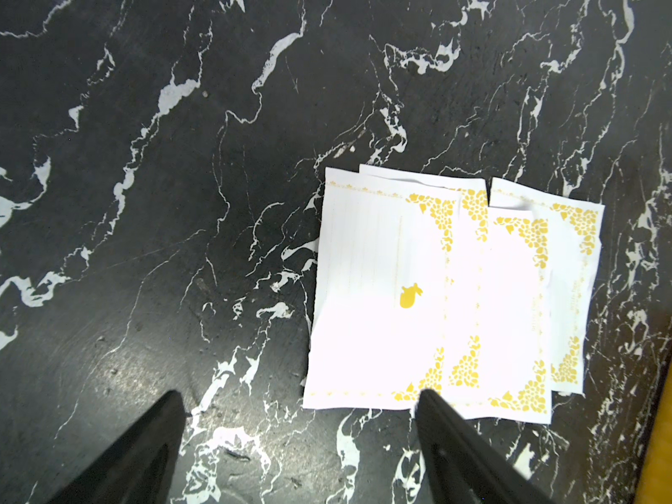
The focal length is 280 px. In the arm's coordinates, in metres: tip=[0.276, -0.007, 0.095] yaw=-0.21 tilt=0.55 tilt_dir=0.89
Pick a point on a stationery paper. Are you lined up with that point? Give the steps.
Stationery paper: pixel (387, 244)
Going straight down, the gripper lands at: (266, 334)
Offset right in the picture ≈ 0.080 m
Offset up in the picture ≈ 0.053 m
Picture right, in the arm's axes = (cos(yaw), sin(yaw)) = (cos(-0.21), sin(-0.21)) = (0.978, -0.208)
Picture up, in the arm's axes = (-sin(yaw), cos(yaw)) = (0.208, 0.978)
Move = offset right × picture right + offset up × picture up = 0.080 × (0.978, -0.208) + 0.053 × (0.208, 0.978) = (0.089, 0.035) m
New position = tip + move = (0.276, -0.007) + (0.089, 0.035) = (0.365, 0.028) m
Distance to move = √(0.089² + 0.035²) = 0.096 m
Lined up (within 0.02 m)? 0.096 ≥ 0.02, so no
